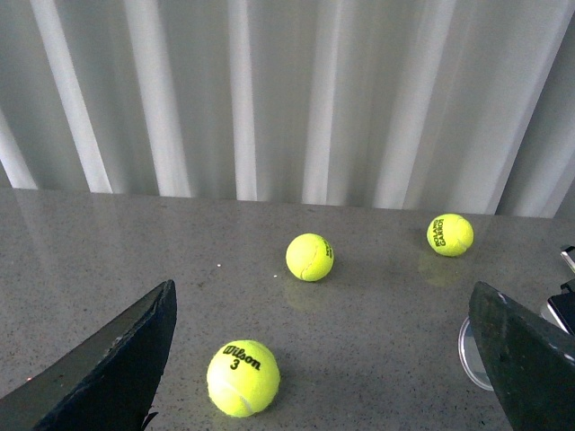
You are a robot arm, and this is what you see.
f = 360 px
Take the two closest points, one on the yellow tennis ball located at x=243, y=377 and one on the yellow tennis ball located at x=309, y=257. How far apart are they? approx. 6.1 inches
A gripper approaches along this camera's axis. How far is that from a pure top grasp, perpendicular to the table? approx. 60°
